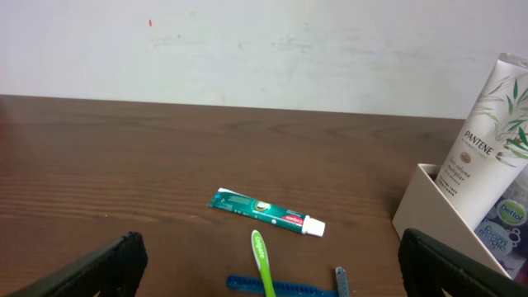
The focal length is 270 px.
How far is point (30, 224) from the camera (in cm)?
29.4
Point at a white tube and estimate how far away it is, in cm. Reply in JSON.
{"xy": [487, 160], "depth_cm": 22.3}
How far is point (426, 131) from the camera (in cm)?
57.6
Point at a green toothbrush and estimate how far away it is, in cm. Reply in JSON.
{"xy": [257, 240], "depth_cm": 28.0}
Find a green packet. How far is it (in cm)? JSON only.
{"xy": [229, 201], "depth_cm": 33.4}
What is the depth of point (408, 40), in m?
0.547
